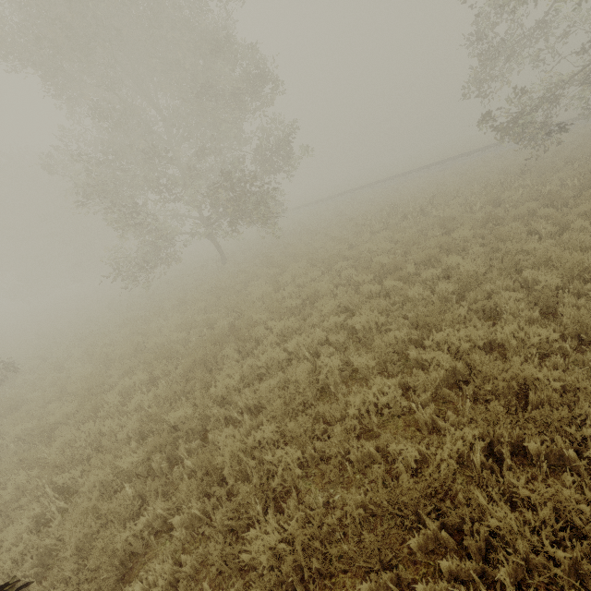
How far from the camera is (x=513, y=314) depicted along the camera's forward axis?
5570mm

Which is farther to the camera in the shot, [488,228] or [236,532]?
[488,228]

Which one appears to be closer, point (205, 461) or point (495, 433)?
point (495, 433)

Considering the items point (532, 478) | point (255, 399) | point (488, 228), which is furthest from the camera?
point (488, 228)

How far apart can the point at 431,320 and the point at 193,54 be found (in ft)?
56.7

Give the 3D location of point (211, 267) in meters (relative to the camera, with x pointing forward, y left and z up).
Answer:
(20.56, 5.82, 1.96)

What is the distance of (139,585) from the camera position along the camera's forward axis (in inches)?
137

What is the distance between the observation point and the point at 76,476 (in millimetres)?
5418

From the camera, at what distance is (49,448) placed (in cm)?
654

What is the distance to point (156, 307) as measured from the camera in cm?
1403

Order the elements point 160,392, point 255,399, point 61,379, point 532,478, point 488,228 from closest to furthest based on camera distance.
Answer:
point 532,478, point 255,399, point 160,392, point 488,228, point 61,379

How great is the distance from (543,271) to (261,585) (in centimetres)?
737

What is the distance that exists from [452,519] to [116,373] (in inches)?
383

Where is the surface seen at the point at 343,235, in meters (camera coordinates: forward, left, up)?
(16.25, -2.62, 3.33)

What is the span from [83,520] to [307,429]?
345 centimetres

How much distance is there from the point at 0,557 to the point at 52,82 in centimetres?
1793

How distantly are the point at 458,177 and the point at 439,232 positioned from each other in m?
12.3

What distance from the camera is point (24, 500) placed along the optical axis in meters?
5.41

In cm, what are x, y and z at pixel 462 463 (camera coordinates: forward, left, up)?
(372, -210, -211)

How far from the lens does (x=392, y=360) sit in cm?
557

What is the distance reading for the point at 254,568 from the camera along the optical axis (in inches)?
130

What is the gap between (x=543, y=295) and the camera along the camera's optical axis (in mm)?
5551

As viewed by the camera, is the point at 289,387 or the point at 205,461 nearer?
the point at 205,461
